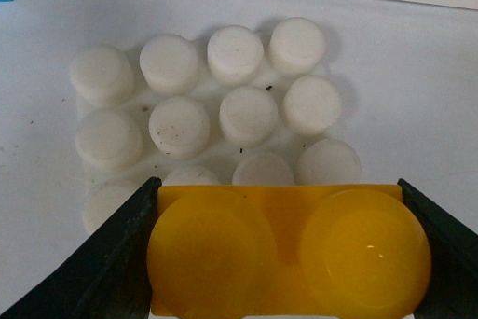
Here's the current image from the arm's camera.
I need the width of the glossy yellow block seen at x=212, y=255. Tell me briefly. Close to 1.1 in.
How long is the glossy yellow block seen at x=212, y=255 in reality? Tell me briefly. I'd say 2.2 in.
